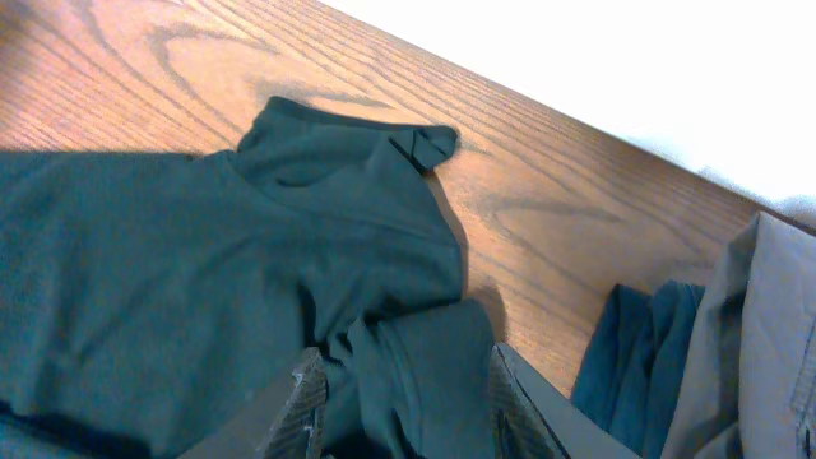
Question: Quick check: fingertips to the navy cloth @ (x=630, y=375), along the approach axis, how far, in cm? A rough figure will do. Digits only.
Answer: 12

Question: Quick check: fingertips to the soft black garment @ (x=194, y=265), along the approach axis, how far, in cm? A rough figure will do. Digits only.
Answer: 18

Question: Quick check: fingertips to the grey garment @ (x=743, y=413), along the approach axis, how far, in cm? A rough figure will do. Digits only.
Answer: 7

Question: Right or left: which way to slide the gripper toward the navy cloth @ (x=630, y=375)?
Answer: right

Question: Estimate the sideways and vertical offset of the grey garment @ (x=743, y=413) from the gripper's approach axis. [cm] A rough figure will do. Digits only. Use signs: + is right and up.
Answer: [16, -8]

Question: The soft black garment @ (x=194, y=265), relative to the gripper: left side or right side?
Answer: left

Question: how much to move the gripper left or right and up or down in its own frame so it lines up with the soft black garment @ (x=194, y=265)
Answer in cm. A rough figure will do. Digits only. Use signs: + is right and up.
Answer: [-15, -8]

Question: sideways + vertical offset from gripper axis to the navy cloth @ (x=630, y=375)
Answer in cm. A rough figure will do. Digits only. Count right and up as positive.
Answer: [14, -11]

